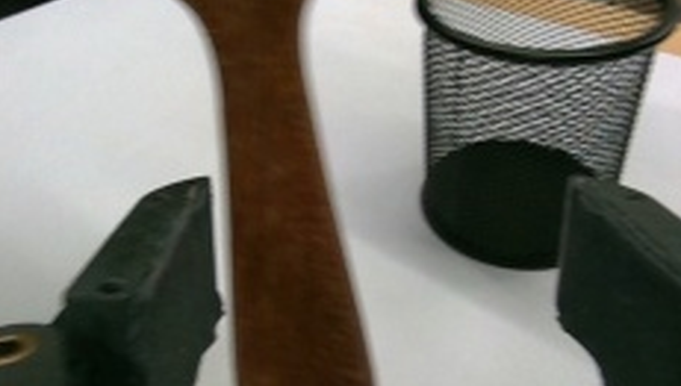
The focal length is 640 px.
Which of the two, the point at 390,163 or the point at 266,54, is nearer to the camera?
the point at 266,54

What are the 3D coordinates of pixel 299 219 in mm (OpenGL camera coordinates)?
(-8, -5, -123)

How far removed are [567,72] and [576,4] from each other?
67 mm

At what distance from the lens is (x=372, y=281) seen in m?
0.259

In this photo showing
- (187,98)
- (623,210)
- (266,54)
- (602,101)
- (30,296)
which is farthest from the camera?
(187,98)

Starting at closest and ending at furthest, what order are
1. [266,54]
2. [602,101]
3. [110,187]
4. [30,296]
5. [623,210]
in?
[623,210] → [266,54] → [602,101] → [30,296] → [110,187]

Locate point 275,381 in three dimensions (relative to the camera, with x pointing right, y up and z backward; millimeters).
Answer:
(-13, -38, -130)

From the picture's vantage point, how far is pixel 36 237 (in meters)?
0.290

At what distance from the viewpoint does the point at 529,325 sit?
237mm

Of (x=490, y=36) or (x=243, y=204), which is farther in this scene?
(x=490, y=36)

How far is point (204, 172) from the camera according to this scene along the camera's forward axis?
32.1 cm

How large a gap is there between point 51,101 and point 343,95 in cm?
17.6

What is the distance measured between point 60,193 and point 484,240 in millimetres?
204

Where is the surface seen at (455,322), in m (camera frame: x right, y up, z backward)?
(0.043, -0.048, -0.241)

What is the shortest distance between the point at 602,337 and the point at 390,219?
19.9 centimetres

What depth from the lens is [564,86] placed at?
0.676 feet

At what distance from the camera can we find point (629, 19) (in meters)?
0.240

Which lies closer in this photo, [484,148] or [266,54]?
[266,54]

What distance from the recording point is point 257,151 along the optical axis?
12.1 cm

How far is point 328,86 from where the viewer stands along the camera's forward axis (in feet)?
1.248

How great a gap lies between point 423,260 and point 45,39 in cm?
33.7

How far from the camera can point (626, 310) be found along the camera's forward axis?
83mm

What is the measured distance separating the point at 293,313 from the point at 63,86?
0.329 metres
